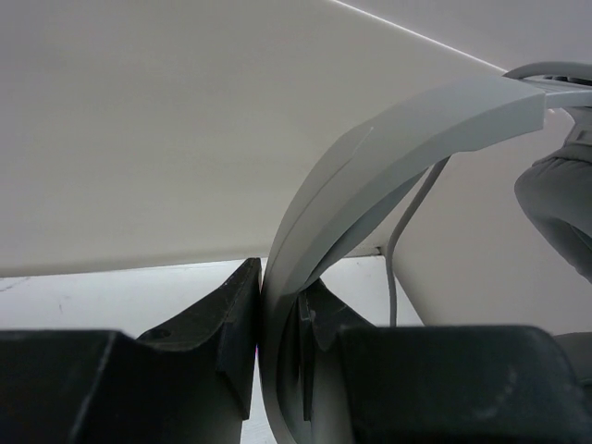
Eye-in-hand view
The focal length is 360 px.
Question: Find the curved white headband. Give the pixel, then the depth in centimeters.
Answer: [370, 177], 9 cm

Question: what is distance of pixel [403, 260] to the camera
Report lengths in centimeters. Leave out the unit.
Answer: 105

Question: Point to the grey ear cup.
Answer: [555, 204]

